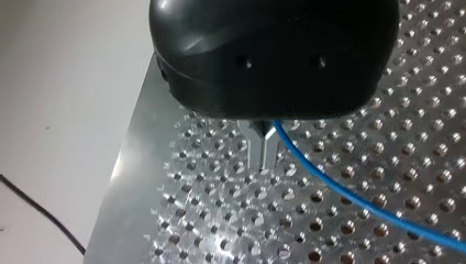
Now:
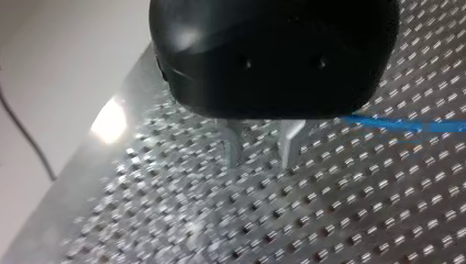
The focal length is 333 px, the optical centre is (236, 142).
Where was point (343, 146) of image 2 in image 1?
[428, 131]
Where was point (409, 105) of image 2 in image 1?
out of view
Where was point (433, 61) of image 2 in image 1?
out of view
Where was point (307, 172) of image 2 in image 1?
[395, 172]
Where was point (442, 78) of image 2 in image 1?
out of view
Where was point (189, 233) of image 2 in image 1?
out of view
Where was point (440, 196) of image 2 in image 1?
out of view
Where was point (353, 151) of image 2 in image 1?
[442, 133]
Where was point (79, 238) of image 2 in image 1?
out of view
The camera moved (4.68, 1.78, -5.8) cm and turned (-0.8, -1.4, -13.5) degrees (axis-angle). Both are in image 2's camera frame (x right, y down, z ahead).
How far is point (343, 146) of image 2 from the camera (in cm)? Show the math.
Same point in image 1: (428, 131)
Lens distortion: small
Without the rotation = (428, 131) rotated by (0.8, 1.4, 13.5) degrees = (437, 173)
Parallax in x = 437 - 343 = 94 px
Pixels from centre = 437 - 236 = 201 px
Depth = (focal length * move right - pixels from centre * move ahead) / parallax = (333 * 4.68 - 201 * (-5.8)) / 94 = (1558.44 - (-1165.8)) / 94 = 2724.24 / 94 = 29.0 cm
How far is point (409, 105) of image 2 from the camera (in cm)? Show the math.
Same point in image 1: out of view, so can't triangulate
Estimated depth: about 30.3 cm
